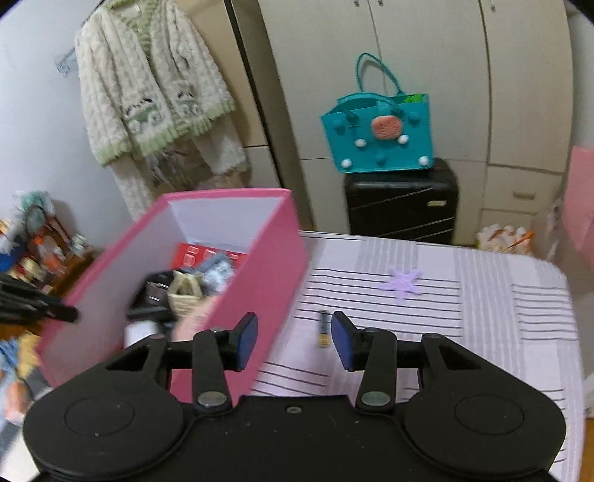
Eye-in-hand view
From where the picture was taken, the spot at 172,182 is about 138 cm away.
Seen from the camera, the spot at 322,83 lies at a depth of 77 cm.
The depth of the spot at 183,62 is 78 cm.
